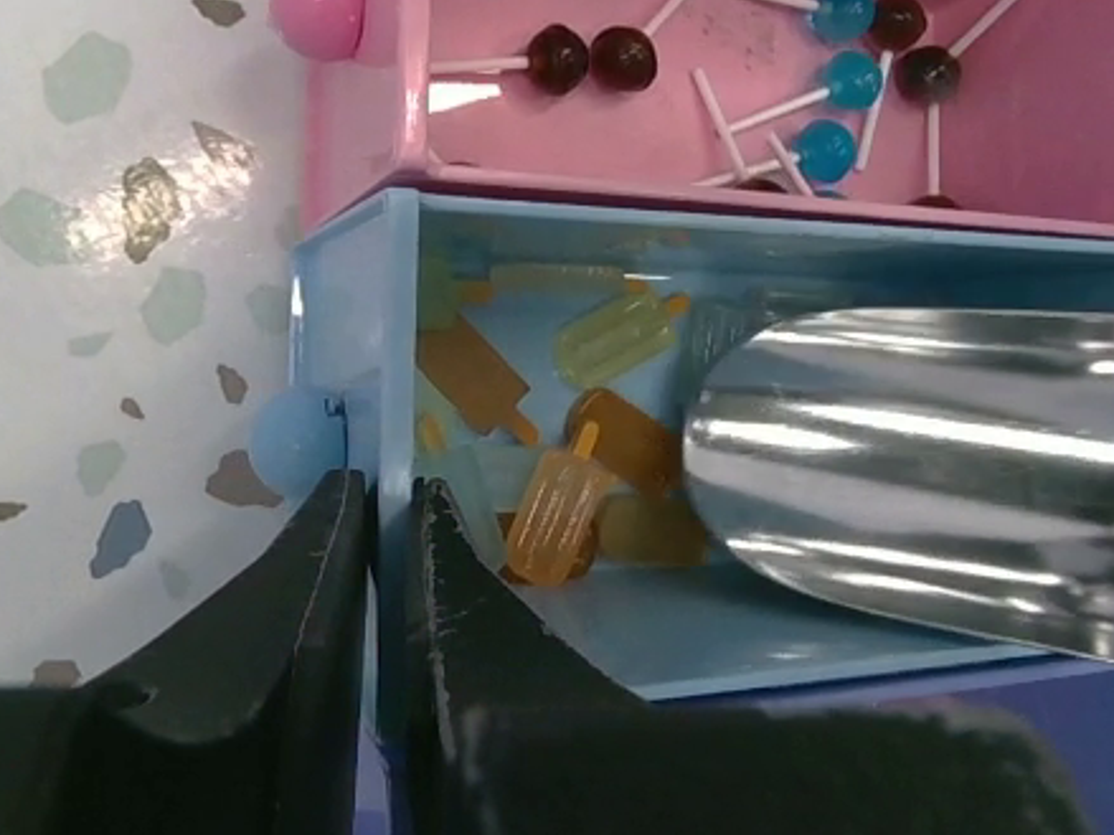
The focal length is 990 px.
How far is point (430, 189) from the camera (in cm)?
13.6
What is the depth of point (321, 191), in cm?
19.1
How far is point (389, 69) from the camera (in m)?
0.14
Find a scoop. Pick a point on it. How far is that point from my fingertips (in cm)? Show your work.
Where the fingertips would meet: at (387, 494), depth ≈ 14.8 cm
Scoop: at (998, 475), depth ≈ 16.8 cm
Forward = object depth - fingertip depth = 16.8 - 14.8 = 2.0 cm
Right of the fingertips ≈ 10.3 cm
Down from the fingertips ≈ 0.0 cm
Straight-line distance = √(forward² + right² + down²) = √(2.0² + 10.3² + 0.0²) = 10.5 cm
